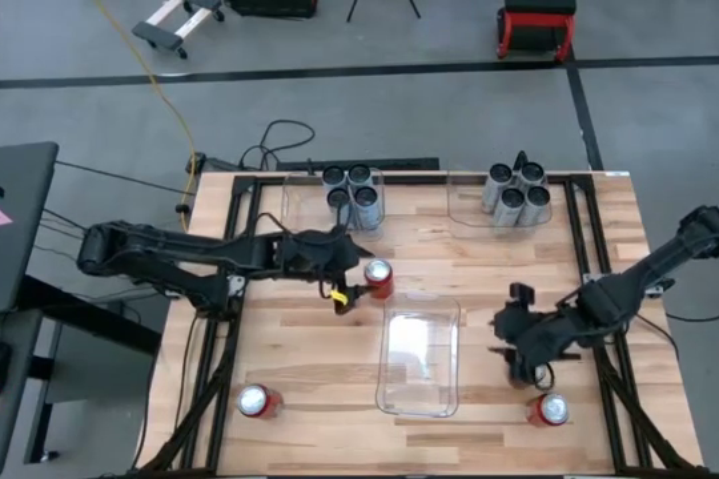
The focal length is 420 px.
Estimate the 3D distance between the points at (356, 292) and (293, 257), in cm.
15.2
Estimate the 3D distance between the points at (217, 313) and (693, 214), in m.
0.937
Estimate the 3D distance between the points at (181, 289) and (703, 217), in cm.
96.1
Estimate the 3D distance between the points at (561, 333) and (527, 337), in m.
0.053
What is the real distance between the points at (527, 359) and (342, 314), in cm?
36.0
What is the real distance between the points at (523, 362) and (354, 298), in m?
0.330
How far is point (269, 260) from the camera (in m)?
0.760
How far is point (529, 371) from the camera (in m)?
0.740
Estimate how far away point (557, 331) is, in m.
0.621
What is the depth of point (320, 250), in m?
0.739
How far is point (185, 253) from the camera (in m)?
0.701
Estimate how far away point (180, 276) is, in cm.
83.6
